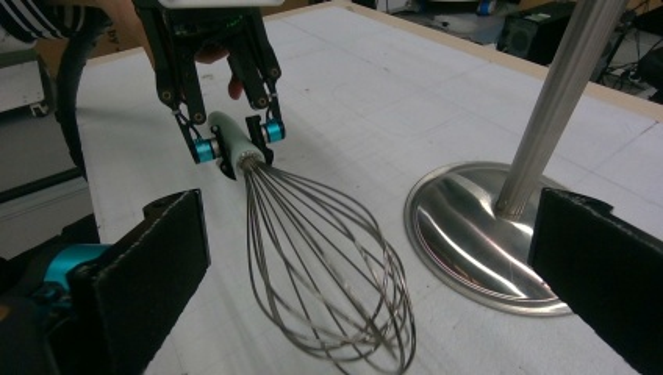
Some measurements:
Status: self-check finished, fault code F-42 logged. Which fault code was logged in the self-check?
The logged fault code is F-42.
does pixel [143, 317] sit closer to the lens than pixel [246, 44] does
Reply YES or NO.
YES
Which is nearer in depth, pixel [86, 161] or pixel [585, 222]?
Pixel [585, 222]
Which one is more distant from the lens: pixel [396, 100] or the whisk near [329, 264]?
Pixel [396, 100]
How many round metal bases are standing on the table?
There is one round metal base on the table.
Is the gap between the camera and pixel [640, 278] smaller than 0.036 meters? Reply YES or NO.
NO
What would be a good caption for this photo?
A robotic gripper holds a whisk beside a metal stand on a white table.
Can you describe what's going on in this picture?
A black robotic gripper with blue parts holds a wire whisk by its pale handle over a white table, next to a shiny metal stand, with another gripper's black jaws in the foreground.
